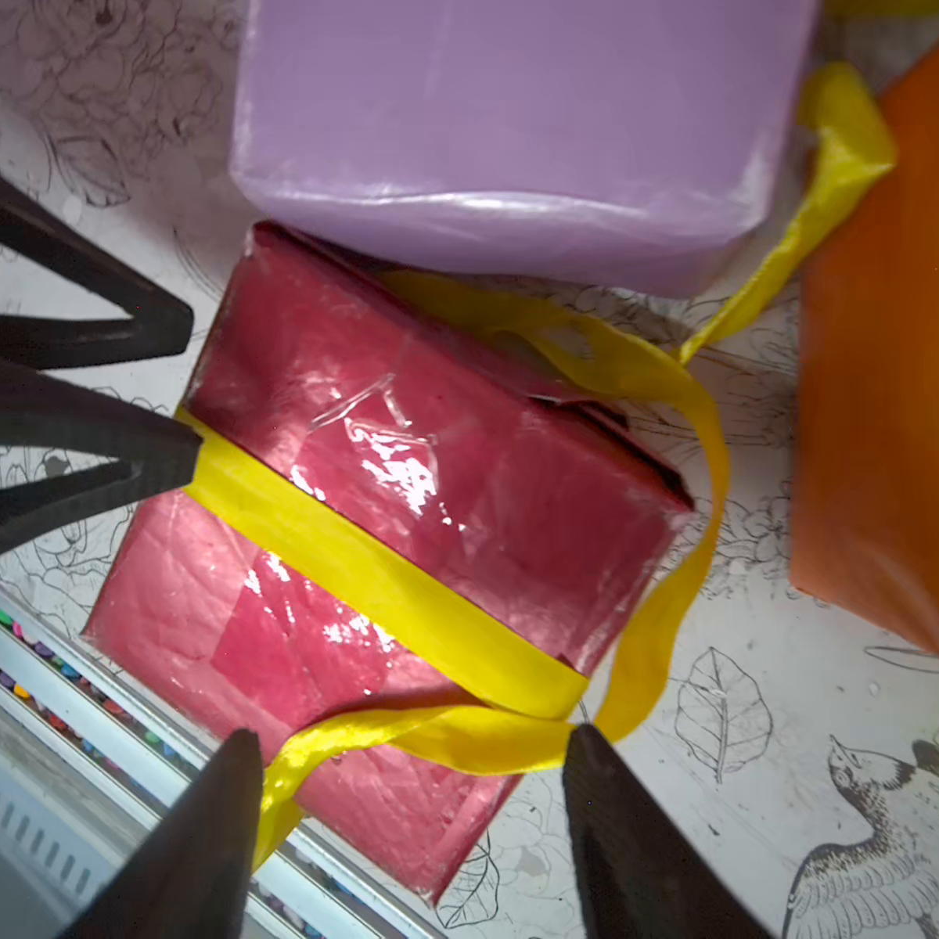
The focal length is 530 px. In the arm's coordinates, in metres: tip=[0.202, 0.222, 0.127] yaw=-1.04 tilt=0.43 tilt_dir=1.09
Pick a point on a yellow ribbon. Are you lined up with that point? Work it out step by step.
Yellow ribbon: at (379, 592)
Where the gripper would land: (455, 646)
Offset right in the image: about -0.021 m
Offset up in the image: about 0.012 m
Image right, in the arm's axes = (cos(yaw), sin(yaw)) = (cos(-1.04), sin(-1.04)) = (0.506, -0.862)
Image up, in the arm's axes = (-sin(yaw), cos(yaw)) = (0.862, 0.506)
Move = offset right * image right + offset up * image up = -0.021 * (0.506, -0.862) + 0.012 * (0.862, 0.506) = (0.000, 0.024) m
New position = tip + move = (0.202, 0.222) + (0.000, 0.024) = (0.202, 0.246) m
Length of the move = sqrt(0.000^2 + 0.024^2) = 0.024 m
Lined up (within 0.02 m)? 0.024 >= 0.02, so no
